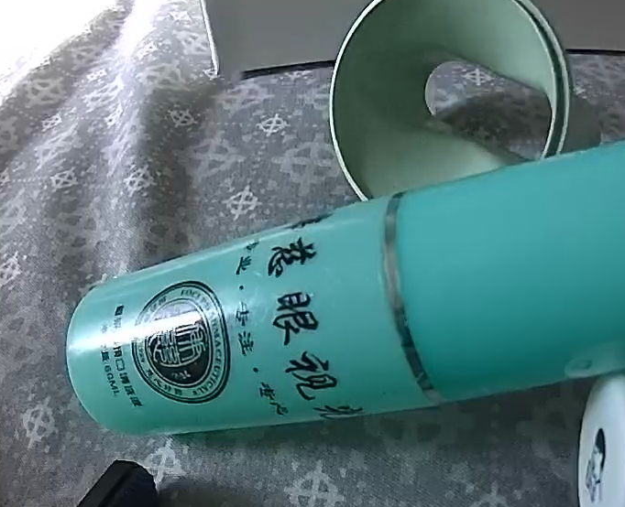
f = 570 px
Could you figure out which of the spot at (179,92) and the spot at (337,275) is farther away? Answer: That's the spot at (179,92).
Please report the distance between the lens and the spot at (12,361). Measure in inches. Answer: Its depth is about 5.9 inches.
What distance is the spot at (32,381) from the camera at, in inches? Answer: I'd say 5.7 inches.
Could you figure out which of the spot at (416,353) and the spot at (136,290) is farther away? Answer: The spot at (136,290) is further.
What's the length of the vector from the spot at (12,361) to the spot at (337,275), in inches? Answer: Just about 4.5 inches.
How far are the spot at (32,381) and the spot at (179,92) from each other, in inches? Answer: They're about 5.6 inches apart.
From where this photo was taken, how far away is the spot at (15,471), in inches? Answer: Looks like 5.0 inches.
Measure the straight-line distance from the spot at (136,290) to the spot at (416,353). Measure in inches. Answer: Roughly 2.4 inches in a straight line.
